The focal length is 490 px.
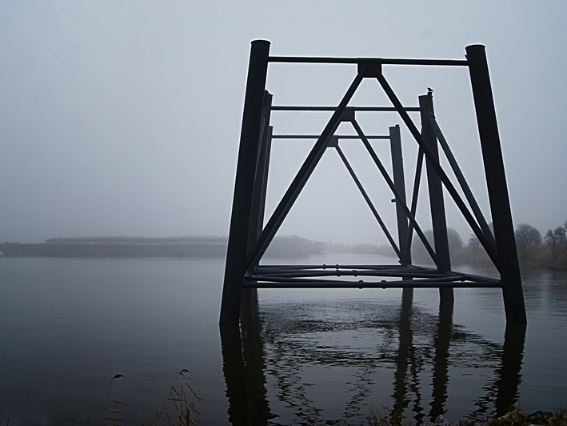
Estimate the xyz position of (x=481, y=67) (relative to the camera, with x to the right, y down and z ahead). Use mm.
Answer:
(4021, -2942, 9838)

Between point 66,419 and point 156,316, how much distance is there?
7959 mm

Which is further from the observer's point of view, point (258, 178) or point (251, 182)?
point (258, 178)

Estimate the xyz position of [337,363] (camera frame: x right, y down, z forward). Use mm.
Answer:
(765, 2105, 6866)

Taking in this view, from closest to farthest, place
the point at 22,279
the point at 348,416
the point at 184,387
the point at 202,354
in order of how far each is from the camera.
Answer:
1. the point at 348,416
2. the point at 184,387
3. the point at 202,354
4. the point at 22,279

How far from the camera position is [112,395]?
5.51 metres

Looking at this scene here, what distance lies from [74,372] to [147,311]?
6936mm

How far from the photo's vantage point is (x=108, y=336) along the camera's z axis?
9605mm

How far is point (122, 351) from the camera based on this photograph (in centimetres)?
811

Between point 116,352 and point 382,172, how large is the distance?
8.20 metres

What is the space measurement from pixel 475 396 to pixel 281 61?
7224mm

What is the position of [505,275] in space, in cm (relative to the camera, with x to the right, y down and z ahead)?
(429, 122, 939)

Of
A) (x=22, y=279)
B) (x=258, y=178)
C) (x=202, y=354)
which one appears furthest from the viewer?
(x=22, y=279)

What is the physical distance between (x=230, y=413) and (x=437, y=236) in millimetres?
9873

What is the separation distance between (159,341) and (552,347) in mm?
6701

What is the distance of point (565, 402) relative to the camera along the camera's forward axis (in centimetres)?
504

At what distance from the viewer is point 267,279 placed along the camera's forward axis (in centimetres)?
1003

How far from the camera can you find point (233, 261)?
9.36 metres

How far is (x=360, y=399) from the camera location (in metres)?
5.11

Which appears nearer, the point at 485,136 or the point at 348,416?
the point at 348,416

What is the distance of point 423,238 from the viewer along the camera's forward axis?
1239 centimetres

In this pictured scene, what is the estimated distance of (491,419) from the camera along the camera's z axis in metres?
4.32
